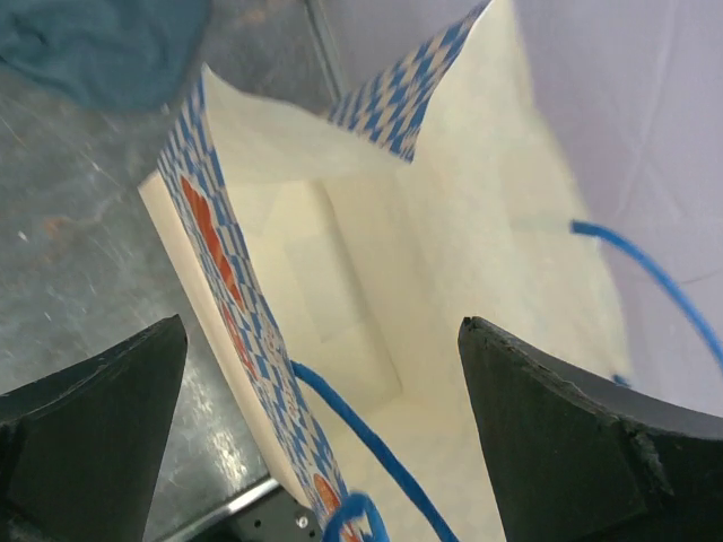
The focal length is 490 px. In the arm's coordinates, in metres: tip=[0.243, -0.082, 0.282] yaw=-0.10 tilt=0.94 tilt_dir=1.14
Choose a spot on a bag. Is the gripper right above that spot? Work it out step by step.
Bag: at (363, 225)
Spot straight below the gripper: (191, 287)
Offset right in the picture ≈ 0.136 m
Offset up in the picture ≈ 0.050 m
Picture right, in the arm's axes = (cos(yaw), sin(yaw)) = (cos(-0.10), sin(-0.10)) = (0.995, -0.100)
Picture up, in the arm's axes = (-sin(yaw), cos(yaw)) = (0.100, 0.995)
Move = offset right × picture right + offset up × picture up = 0.136 × (0.995, -0.100) + 0.050 × (0.100, 0.995) = (0.140, 0.036) m
New position = tip + move = (0.243, -0.082) + (0.140, 0.036) = (0.383, -0.046) m
Distance to move = √(0.140² + 0.036²) = 0.145 m
Lined up (within 0.02 m)? 0.145 ≥ 0.02, so no
